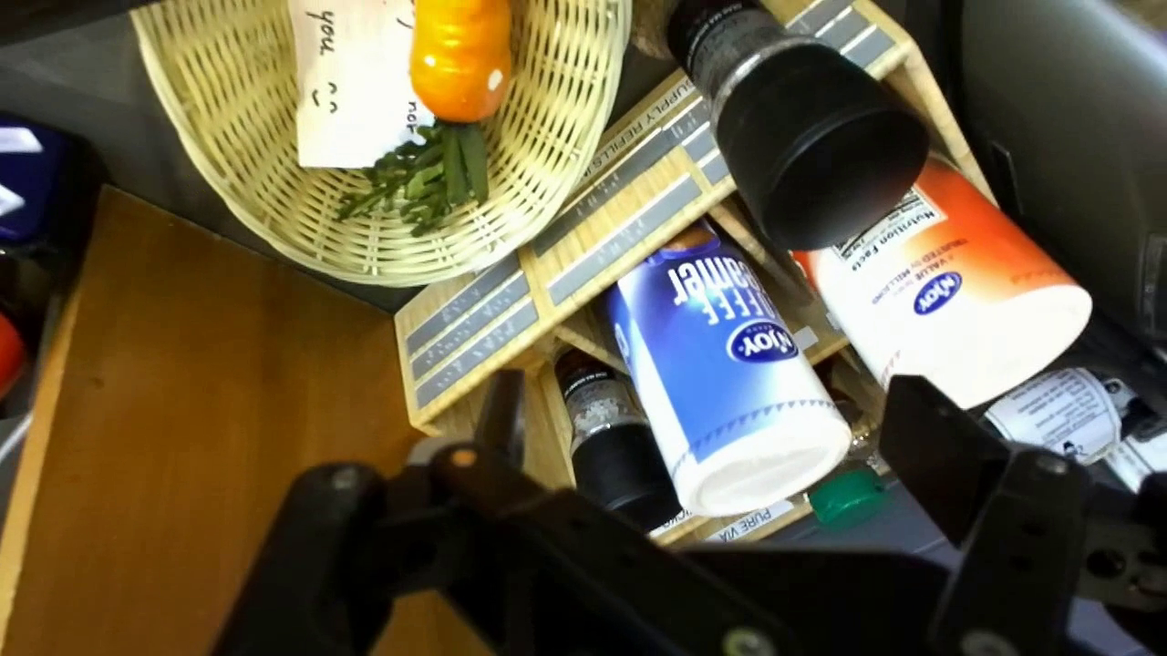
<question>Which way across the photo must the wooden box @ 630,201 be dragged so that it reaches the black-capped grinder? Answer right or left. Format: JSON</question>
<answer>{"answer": "right"}</answer>
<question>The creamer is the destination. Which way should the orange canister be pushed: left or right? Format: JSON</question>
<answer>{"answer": "left"}</answer>
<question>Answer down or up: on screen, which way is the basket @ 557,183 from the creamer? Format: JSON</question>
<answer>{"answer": "up"}</answer>
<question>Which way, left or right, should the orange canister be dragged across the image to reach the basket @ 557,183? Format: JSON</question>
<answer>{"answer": "left"}</answer>
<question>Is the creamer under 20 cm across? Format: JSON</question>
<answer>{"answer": true}</answer>
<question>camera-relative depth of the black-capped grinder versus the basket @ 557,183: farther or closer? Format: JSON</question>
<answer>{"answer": "closer"}</answer>
